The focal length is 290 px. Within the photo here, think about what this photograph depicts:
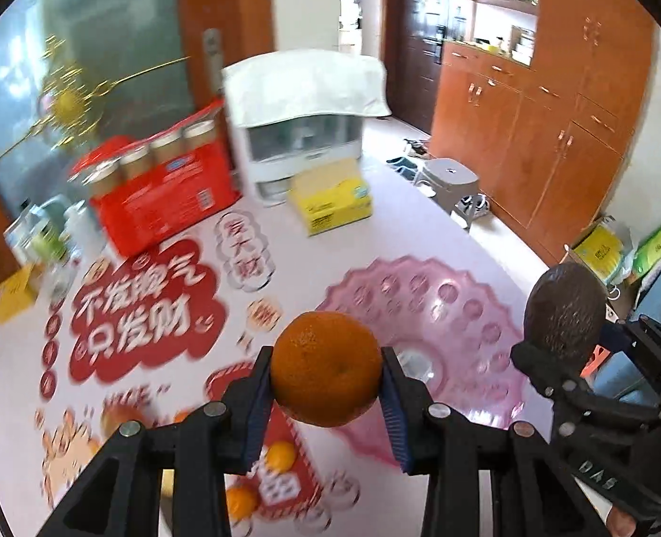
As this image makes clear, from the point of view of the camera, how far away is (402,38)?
229.7 centimetres

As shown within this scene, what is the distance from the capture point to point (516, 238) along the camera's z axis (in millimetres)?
1631

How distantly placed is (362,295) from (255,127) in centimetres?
33.5

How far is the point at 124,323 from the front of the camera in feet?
1.303

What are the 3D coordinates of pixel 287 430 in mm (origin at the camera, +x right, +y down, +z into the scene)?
(-51, 194, 309)

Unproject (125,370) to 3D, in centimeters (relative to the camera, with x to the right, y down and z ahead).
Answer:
(-31.1, 15.2, 34.3)

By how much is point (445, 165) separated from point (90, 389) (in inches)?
63.60

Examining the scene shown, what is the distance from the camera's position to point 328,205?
0.509m

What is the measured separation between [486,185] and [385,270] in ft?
5.866

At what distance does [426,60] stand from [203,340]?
3.030 meters

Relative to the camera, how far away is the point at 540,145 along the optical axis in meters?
1.249

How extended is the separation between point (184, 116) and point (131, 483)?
0.711 metres

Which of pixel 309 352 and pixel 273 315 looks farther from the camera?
pixel 273 315

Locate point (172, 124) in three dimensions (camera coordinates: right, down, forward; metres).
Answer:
(-0.361, -0.339, 0.546)

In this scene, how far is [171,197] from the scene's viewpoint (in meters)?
0.485

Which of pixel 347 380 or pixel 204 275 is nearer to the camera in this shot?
pixel 347 380

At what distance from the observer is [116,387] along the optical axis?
0.323 metres

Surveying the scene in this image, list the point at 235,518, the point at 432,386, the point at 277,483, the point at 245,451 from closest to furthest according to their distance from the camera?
1. the point at 245,451
2. the point at 235,518
3. the point at 277,483
4. the point at 432,386

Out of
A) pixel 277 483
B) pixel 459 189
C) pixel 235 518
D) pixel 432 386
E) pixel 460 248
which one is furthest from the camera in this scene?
pixel 459 189

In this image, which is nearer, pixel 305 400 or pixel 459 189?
pixel 305 400

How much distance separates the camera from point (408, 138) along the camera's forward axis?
2314 millimetres

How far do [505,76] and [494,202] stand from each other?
0.873 m

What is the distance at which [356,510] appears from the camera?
0.242m
